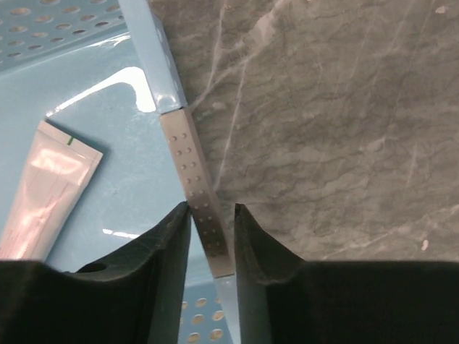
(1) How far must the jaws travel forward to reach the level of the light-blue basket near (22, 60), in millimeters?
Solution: I'd say 102 millimeters.
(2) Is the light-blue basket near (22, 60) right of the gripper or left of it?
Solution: Should be left.
